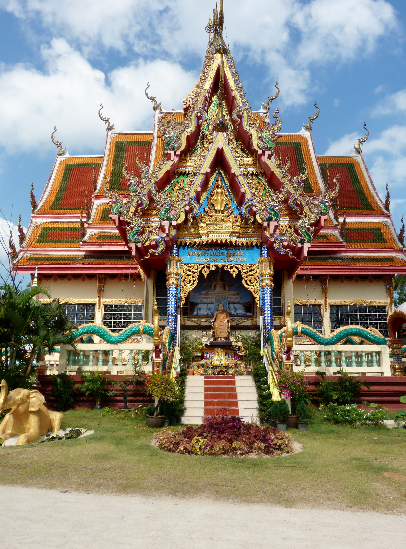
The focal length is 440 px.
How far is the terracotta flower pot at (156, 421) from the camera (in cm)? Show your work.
Opposite edges: (146, 418), (164, 418)
Actual size: about 32.5 cm
Size in the image = 164 - 146 = 18 px
Depth = focal length * actual size / size in the image = 440 * 32.5 / 18 = 794.4 cm
